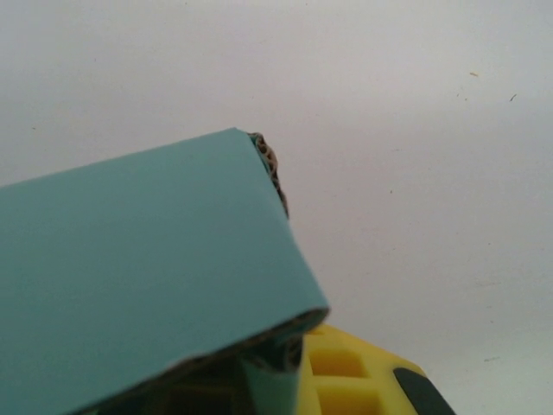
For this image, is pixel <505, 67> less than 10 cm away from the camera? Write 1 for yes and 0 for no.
0

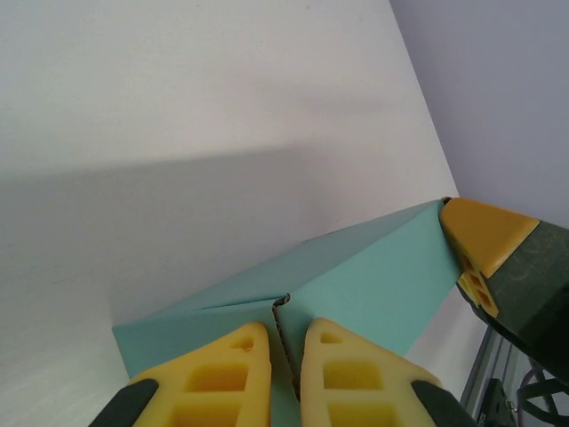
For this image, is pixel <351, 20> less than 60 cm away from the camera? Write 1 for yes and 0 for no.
1

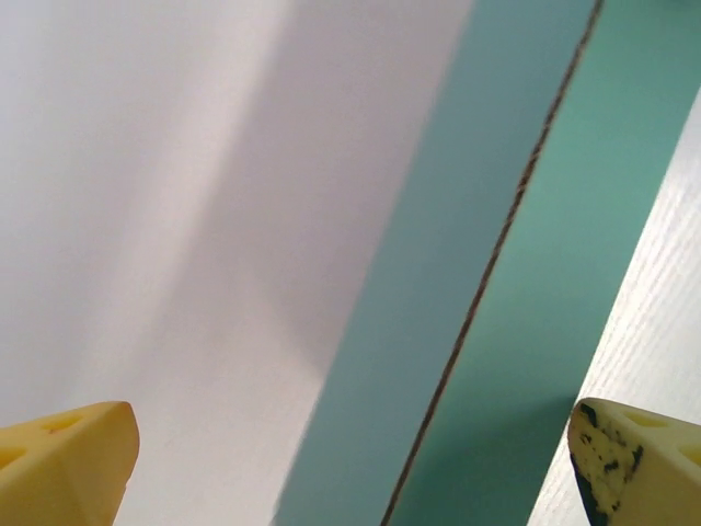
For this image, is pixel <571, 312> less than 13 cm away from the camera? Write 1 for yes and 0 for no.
1

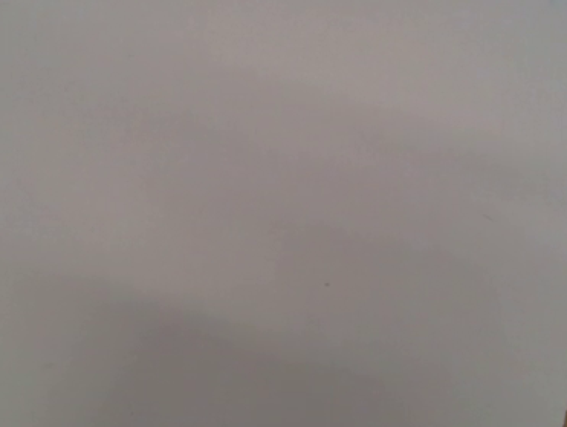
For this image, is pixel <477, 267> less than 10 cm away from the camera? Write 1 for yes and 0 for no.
0

